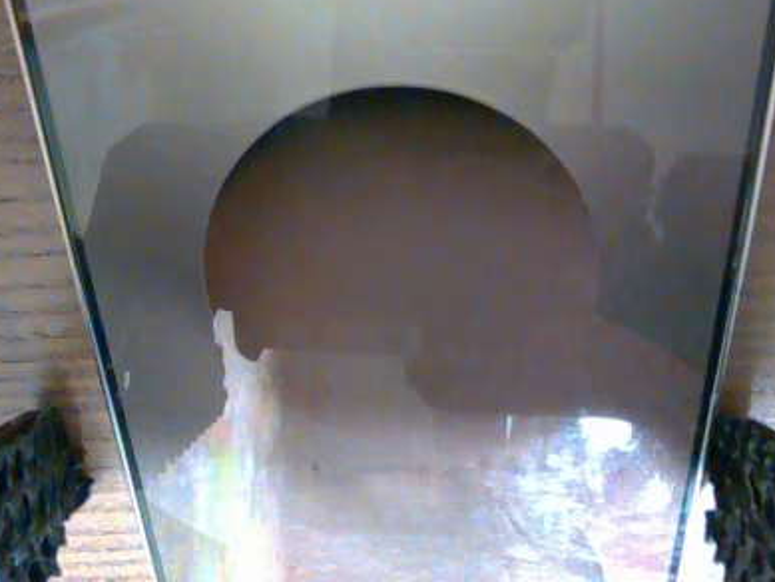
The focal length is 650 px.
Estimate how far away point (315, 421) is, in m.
0.091
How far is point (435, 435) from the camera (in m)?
0.091
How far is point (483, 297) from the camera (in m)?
0.083
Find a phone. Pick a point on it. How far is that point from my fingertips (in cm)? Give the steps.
Where the fingertips would meet: at (398, 453), depth ≈ 9.5 cm
Phone: at (403, 76), depth ≈ 7.3 cm
Forward = object depth − fingertip depth = 7.3 − 9.5 = -2.2 cm
Right of the fingertips ≈ 0.1 cm
Down from the fingertips ≈ -5.0 cm
Straight-line distance = √(forward² + right² + down²) = √((-2.2)² + 0.1² + (-5.0)²) = 5.5 cm
